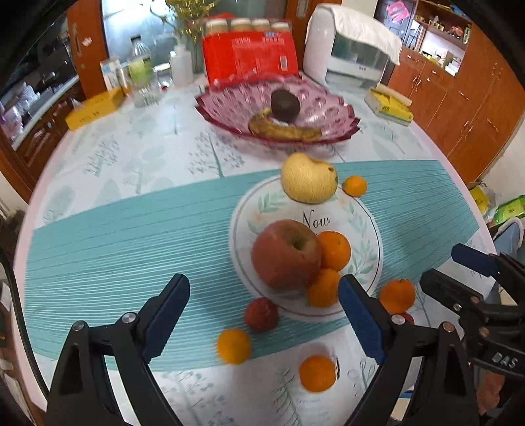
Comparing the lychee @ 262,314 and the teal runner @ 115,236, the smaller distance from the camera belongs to the lychee.
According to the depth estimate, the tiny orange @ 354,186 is 261 mm from the camera.
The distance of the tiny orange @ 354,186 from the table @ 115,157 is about 411 mm.
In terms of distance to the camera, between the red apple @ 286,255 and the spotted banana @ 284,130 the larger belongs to the spotted banana.
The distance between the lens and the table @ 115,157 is 289 mm.
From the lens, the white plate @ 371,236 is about 248 mm away.
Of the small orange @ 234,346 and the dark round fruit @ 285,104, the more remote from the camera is the dark round fruit.
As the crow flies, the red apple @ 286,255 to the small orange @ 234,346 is 92 mm.
